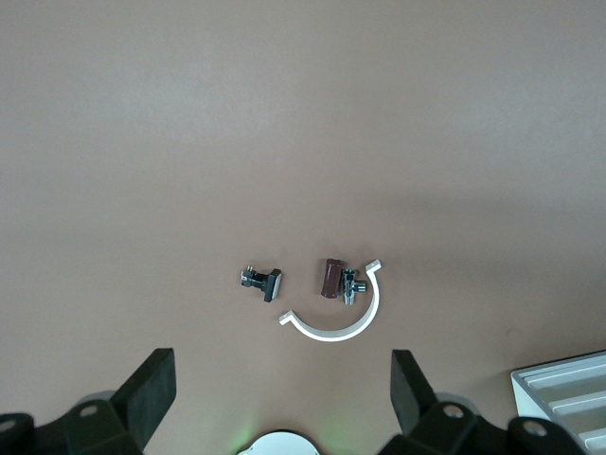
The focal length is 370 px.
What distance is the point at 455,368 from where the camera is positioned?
661 mm

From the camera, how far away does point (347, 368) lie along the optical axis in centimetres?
66.8

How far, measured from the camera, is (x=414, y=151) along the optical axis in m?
0.58

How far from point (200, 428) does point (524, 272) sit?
0.66 m

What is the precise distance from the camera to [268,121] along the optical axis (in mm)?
575

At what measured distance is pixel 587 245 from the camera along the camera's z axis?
1.976 ft

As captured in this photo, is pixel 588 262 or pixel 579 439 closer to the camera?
pixel 579 439

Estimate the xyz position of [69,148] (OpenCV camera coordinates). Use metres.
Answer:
(-0.386, -0.136, 0.594)

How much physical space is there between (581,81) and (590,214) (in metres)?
0.21

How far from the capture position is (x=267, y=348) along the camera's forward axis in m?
0.67

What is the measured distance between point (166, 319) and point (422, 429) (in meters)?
0.64

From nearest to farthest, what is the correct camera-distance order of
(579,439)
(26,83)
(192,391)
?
(579,439) < (26,83) < (192,391)

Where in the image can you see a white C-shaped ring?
(356, 328)

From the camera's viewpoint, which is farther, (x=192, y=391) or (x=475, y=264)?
(x=192, y=391)

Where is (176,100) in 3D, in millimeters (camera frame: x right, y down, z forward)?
(-203, -204, 572)

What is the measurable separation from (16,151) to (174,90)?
0.29m

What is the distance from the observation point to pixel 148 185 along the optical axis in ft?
1.98

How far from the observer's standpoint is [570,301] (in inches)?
24.64
